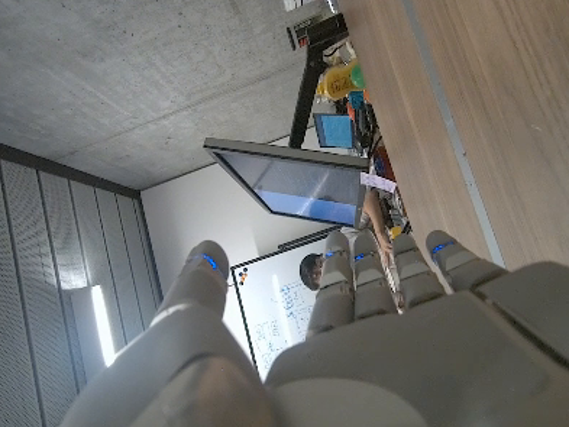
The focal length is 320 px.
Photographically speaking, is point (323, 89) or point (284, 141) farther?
point (284, 141)

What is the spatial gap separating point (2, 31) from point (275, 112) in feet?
4.36

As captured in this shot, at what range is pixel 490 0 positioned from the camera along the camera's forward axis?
0.20 metres

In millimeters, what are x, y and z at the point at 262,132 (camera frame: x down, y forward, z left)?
(-527, 2344, 151)

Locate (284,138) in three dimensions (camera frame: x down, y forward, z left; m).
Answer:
(-0.530, 2.530, -0.005)

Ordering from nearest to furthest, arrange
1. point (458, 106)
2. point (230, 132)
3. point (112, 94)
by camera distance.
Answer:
point (458, 106)
point (112, 94)
point (230, 132)

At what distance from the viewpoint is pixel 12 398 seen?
1.30 metres

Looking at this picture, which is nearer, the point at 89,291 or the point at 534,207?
the point at 534,207

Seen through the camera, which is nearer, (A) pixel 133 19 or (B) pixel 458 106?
(B) pixel 458 106

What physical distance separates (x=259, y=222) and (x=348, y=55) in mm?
1412

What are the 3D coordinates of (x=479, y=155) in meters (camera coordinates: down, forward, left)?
(-0.043, 0.259, -0.160)

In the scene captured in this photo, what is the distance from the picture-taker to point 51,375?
4.868ft

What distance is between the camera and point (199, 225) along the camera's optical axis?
2530 mm

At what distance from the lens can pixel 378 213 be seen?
1.64 m

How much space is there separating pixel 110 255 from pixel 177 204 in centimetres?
62.9

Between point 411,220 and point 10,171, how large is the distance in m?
1.91

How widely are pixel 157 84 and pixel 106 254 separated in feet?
3.55

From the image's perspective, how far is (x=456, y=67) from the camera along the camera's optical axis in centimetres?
26.1

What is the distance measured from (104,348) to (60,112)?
42.55 inches

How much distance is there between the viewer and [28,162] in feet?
5.72

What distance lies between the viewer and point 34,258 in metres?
1.60

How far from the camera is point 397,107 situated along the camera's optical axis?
0.44 meters

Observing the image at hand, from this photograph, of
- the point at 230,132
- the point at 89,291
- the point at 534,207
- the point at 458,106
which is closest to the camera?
the point at 534,207
